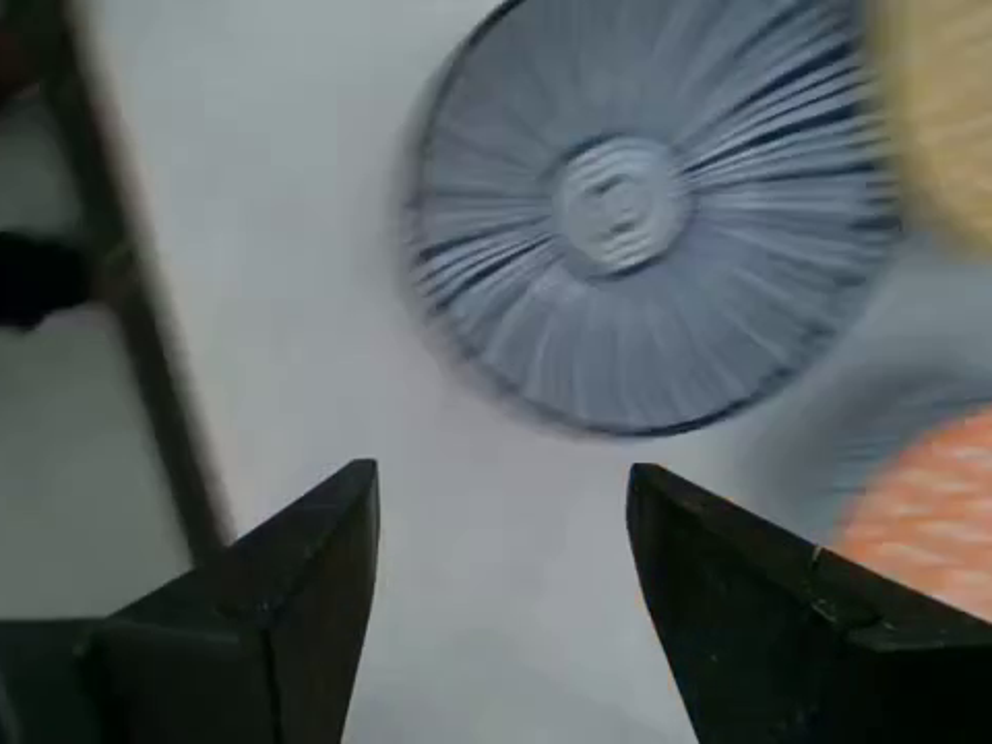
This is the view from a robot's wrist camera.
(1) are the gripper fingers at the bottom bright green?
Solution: No, they're black
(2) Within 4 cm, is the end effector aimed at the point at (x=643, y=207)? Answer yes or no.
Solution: No.
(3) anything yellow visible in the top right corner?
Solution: Yes, part of a yellow item
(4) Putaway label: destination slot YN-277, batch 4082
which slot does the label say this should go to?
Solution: YN-277
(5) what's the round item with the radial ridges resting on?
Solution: A pale, whitish surface
